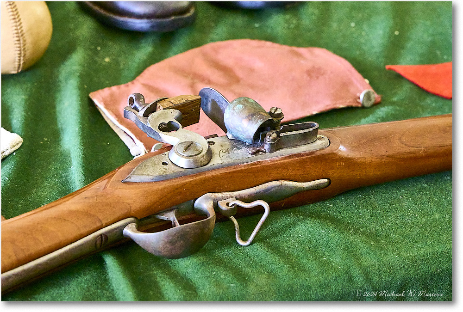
Given the leather pouch and the trigger guard, return the one farther from the camera. Use a full sentence.
Of the leather pouch and the trigger guard, the more remote from the camera is the leather pouch.

Looking at the picture, what's the actual width of the trigger guard? Use a full sentence.
The trigger guard is roughly 2.1 centimetres across.

In this picture, how far from the camera is the metal side plate near (218, 159)? Use a full sentence.
From the viewpoint of this photo, the metal side plate near (218, 159) is 51.6 centimetres away.

So how long's the metal side plate near (218, 159)? Use a full sentence.
Measured along its longest side, the metal side plate near (218, 159) is about 15.2 centimetres.

Let me check the distance from the leather pouch near (235, 81) to the metal side plate near (218, 159). Use a full sentence.
Measured in 3D, the distance from the leather pouch near (235, 81) to the metal side plate near (218, 159) is 22.6 centimetres.

